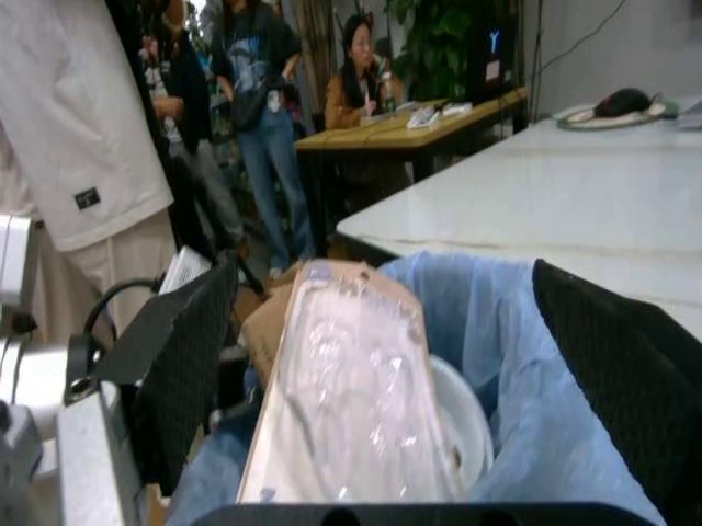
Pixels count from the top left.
Estimate depth: the surface at (659, 87). Reply in plain English.
Its depth is about 6.5 ft.
If I'm looking through this camera, how far away is the surface at (567, 247)? Reply in plain English.
Roughly 1.3 ft.
I'd like the distance from the camera to the surface at (92, 109). Reply in plain English.
The camera is 2.6 ft from the surface at (92, 109).
Which one is less deep in the scene, the surface at (506, 223) or the surface at (251, 47)? Reply in plain English.
The surface at (506, 223) is nearer.
Check whether the distance from the camera to the surface at (475, 72) is below 2 ft.
no
